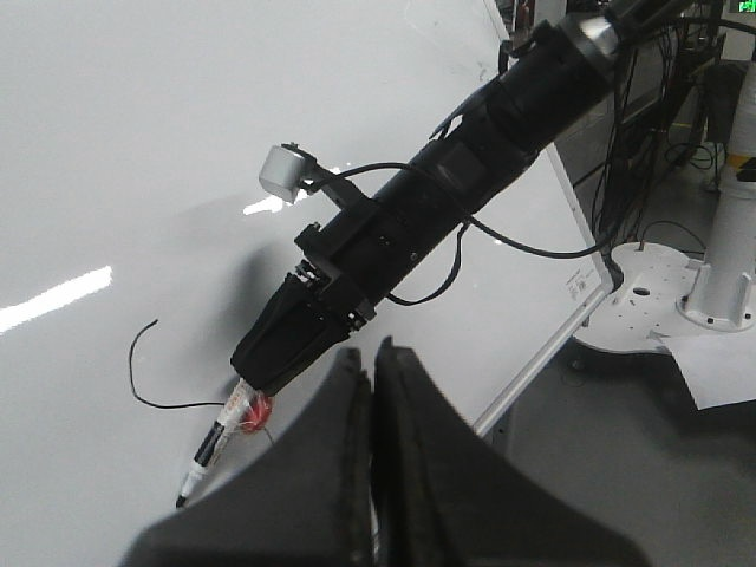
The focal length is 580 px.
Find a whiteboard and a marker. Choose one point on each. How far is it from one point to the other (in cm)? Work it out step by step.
Whiteboard: at (145, 109), depth ≈ 41.4 cm
Marker: at (238, 404), depth ≈ 38.2 cm
Difference in the image plane ≈ 21.5 cm
Depth difference = 41.4 − 38.2 = 3.2 cm
Total distance = √(difference in the image plane² + depth difference²) = √(21.5² + 3.2²) = 21.7 cm
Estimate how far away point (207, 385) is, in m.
0.406
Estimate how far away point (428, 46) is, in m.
0.635
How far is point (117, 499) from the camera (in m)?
0.355
